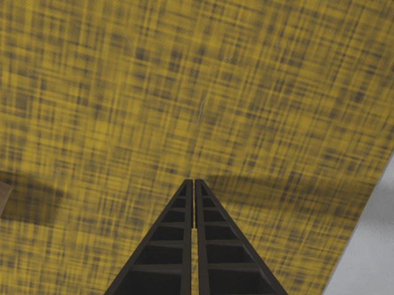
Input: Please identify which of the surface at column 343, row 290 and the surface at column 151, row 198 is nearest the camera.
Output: surface at column 151, row 198
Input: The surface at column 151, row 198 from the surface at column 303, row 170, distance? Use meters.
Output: 0.091
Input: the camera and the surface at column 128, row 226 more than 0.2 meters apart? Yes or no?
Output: No.
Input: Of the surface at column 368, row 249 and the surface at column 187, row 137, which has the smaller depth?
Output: surface at column 187, row 137
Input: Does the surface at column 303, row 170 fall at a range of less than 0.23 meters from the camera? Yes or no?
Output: Yes.
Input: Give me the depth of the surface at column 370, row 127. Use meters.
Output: 0.153
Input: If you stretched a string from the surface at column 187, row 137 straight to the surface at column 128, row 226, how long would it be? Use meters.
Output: 0.067
